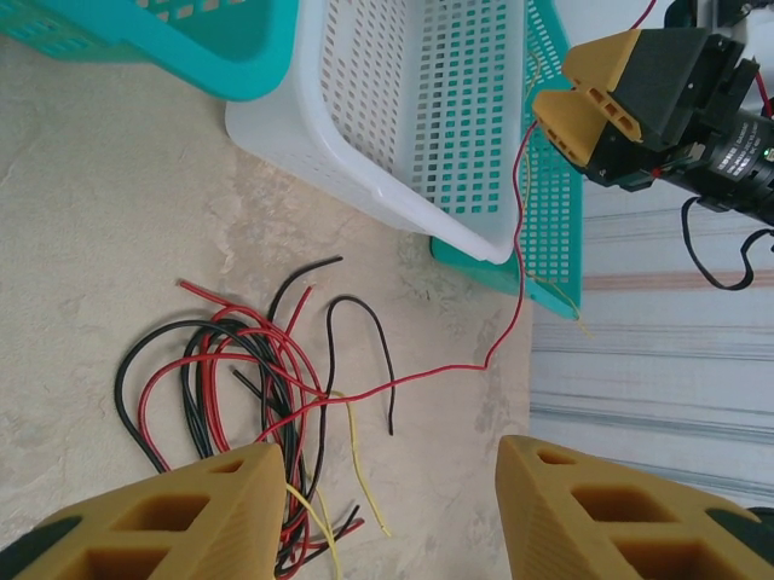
1. Would it be wrong to say the teal basket seen at (x=230, y=47) is in the right half of the picture?
yes
2. Which side of the teal basket seen at (x=230, y=47) would you tap to send it toward the middle of the picture, left or right?
left
